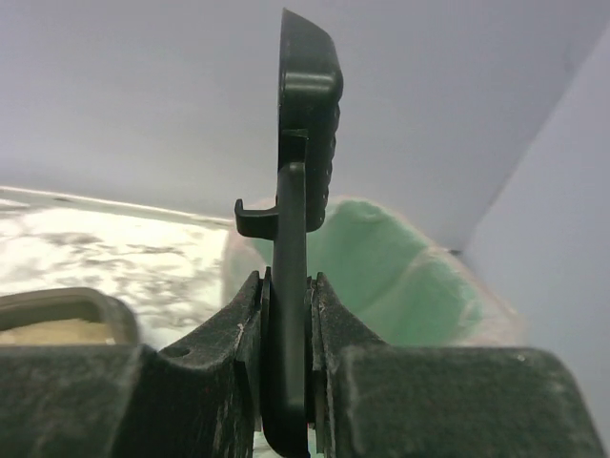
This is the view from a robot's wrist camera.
**Say the depth of the spot at 442,323. [centimeters] A rough figure will do. Return JSON.**
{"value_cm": 39}

**I want to know how far the spot at 574,58 is from the camera. [centimeters] A rough figure will do. Return JSON.**
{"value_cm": 52}

**which is nearer, the spot at 238,363 or the spot at 596,68
Return JSON.**
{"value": "spot at 238,363"}

**As seen in the photo, which lies farther from the camera: the spot at 579,65 or the spot at 483,176? Return JSON.**
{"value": "spot at 483,176"}

**So how far is the spot at 596,68 from the spot at 191,324 (centimeters)? A rough figure will do. Return JSON.**
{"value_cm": 68}

